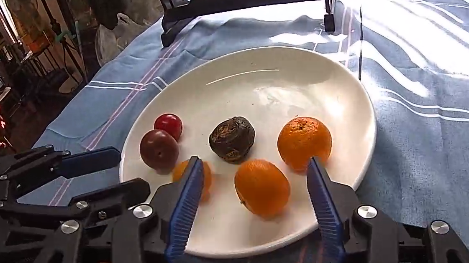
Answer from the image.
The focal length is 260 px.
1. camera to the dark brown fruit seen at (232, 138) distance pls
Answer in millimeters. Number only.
235
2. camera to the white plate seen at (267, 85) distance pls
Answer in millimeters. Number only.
315
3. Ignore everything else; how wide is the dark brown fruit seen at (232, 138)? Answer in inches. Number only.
1.5
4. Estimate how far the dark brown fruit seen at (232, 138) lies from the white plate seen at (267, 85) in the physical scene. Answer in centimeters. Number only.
10.2
